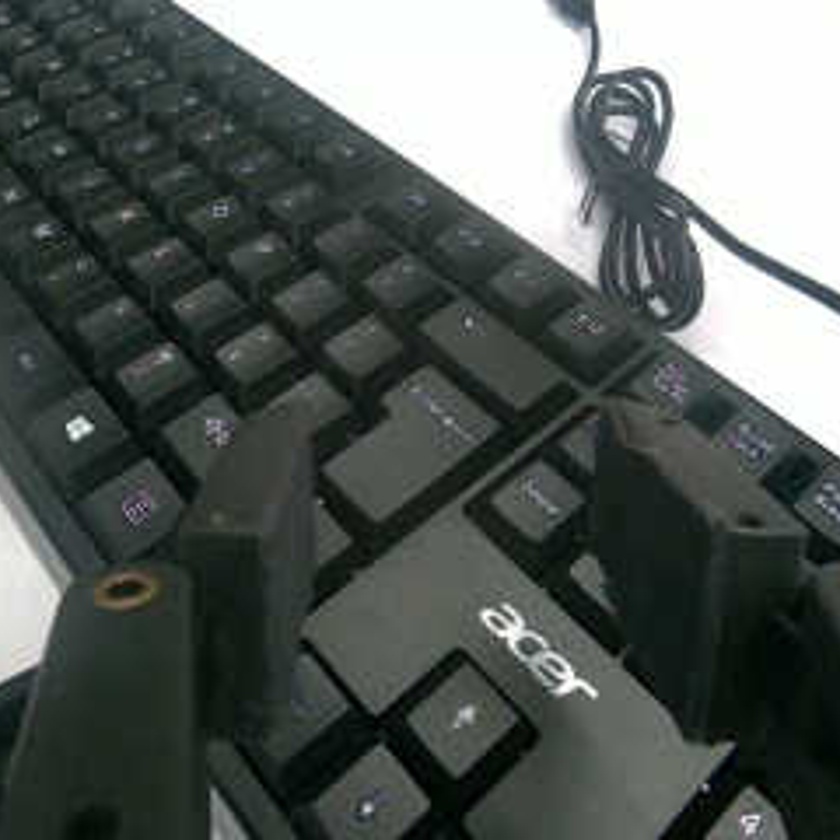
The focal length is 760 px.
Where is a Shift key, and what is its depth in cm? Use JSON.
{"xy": [421, 456], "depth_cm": 14.8}
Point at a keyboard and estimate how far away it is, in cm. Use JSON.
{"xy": [162, 253], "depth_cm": 18.2}
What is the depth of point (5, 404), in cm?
16.0
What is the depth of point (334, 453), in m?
0.15
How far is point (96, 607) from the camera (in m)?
0.07
